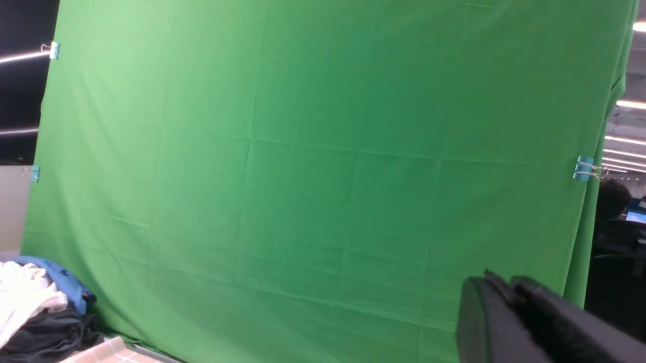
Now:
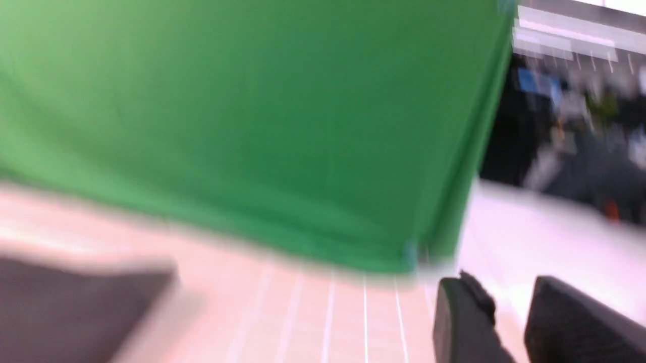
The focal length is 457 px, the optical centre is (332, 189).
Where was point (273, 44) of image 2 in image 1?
[365, 227]
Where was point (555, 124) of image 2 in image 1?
out of view
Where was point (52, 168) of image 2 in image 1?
[173, 330]
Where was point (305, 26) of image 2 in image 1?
[392, 213]
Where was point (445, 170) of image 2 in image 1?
hidden
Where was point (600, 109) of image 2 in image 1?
out of view
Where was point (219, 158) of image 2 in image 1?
[315, 326]
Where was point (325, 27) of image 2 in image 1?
[410, 214]
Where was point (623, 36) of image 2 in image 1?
out of view
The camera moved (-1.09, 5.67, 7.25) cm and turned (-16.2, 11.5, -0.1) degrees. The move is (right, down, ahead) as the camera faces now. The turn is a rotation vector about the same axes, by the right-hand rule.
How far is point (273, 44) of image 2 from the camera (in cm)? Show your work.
Match in image 1: (365, 227)
Lens distortion: small
Corrected for the turn = (365, 227) rotated by (16.2, -11.5, 0.1) degrees = (272, 96)
Shift in y = 96 − 44 = 52 px
Pixels from centre = 96 − 189 = -93 px
Depth = (focal length × move down − pixels from centre × move ahead) / shift = (457 × 5.67 − (-93) × 7.25) / 52 = (2591.19 − (-674.25)) / 52 = 3265.44 / 52 = 62.8 cm
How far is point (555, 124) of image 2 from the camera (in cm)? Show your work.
Match in image 1: out of view, so can't triangulate
Depth by eye ≈ 301.0 cm
